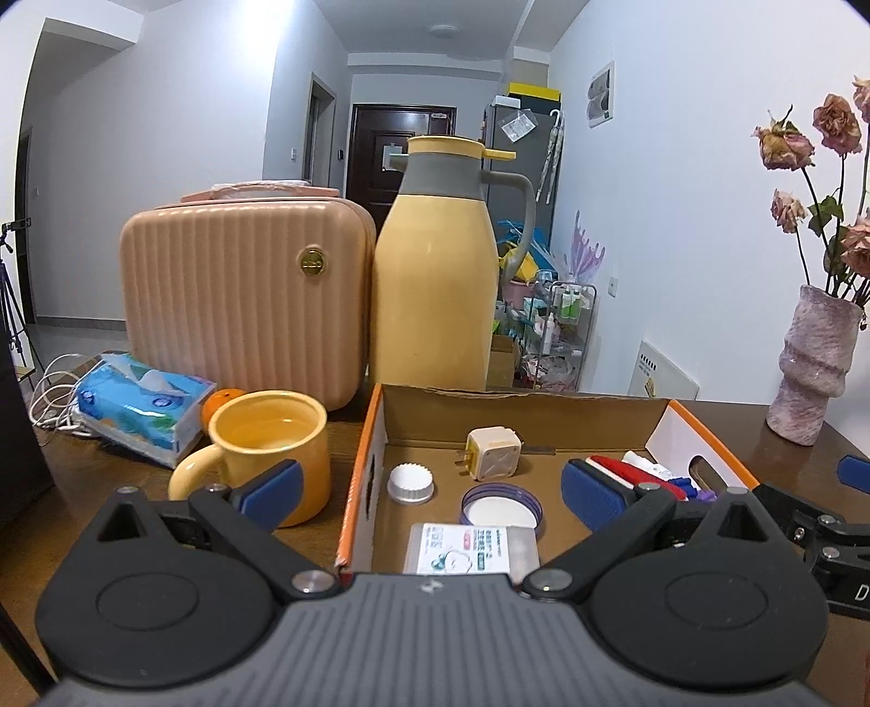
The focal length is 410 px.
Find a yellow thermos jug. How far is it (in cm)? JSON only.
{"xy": [436, 256], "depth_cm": 38.3}
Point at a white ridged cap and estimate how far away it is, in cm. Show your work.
Location: (409, 484)
Endpoints: (387, 483), (433, 483)
Span in pixels = 433 - 387 = 46 px
Physical span: about 3.9 cm
Distance from the camera = focal length * physical span / span in pixels = 410 * 3.9 / 46 = 34.8 cm
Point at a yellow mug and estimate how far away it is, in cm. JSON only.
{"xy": [258, 430], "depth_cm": 33.2}
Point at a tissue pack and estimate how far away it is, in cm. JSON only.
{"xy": [137, 406], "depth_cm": 30.3}
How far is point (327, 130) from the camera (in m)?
3.46
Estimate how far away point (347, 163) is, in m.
4.16
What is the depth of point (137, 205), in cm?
223.5
